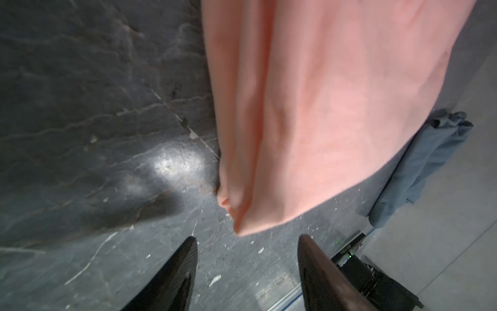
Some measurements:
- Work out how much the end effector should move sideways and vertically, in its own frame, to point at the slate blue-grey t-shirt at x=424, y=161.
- 0.360 m to the right, then 0.092 m down.
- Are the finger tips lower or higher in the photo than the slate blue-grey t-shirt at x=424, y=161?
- Lower.
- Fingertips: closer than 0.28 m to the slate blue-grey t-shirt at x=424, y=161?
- No.
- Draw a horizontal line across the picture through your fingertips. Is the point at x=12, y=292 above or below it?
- Below.
